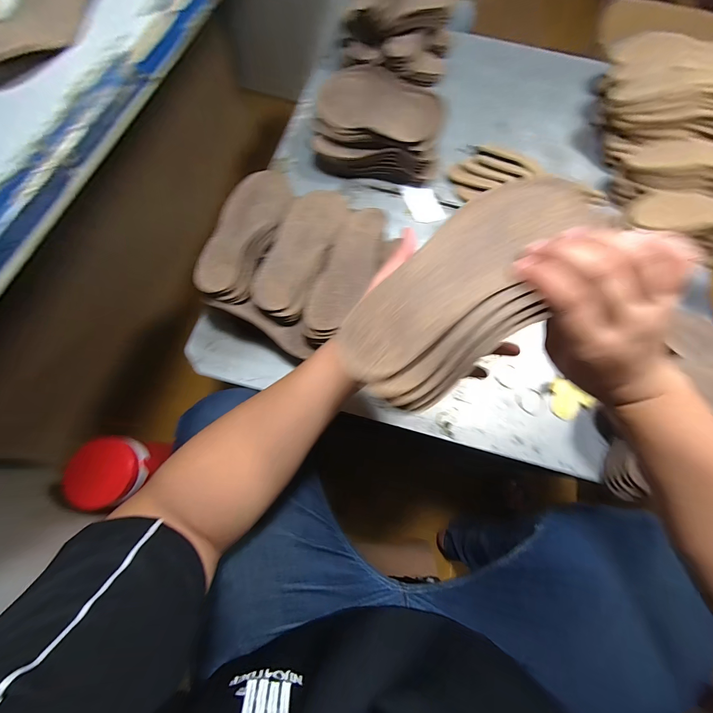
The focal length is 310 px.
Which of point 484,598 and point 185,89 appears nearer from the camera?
point 484,598

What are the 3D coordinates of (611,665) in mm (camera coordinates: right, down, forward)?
(276, 334, 336)

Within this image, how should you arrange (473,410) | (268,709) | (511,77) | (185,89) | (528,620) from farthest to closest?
(185,89) > (511,77) > (473,410) > (528,620) > (268,709)

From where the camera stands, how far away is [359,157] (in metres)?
0.59

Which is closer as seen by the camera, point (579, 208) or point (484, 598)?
point (579, 208)

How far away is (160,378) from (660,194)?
1423mm

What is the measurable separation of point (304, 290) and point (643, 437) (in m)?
0.42

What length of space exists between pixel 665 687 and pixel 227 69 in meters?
1.75

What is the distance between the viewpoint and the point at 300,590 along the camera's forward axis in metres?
0.38

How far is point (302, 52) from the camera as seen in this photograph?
1207 mm

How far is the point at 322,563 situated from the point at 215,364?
33.5 cm

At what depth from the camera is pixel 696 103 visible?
55.4 cm

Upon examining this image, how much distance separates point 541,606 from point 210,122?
5.198 ft

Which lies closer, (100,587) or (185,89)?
(100,587)

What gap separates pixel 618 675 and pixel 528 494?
22.43 inches

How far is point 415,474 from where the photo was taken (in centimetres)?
93.8

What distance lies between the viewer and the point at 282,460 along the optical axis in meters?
0.32

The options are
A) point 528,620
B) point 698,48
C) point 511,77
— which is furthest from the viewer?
point 511,77

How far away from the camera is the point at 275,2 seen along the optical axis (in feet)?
3.54

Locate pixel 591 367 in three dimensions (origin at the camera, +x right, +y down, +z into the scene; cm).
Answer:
(19.0, 0.9, 25.1)

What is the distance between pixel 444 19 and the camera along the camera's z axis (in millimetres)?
675

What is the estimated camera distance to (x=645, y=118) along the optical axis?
0.58 metres

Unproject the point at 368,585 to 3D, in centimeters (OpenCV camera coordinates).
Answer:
(1.8, 32.6, 44.2)
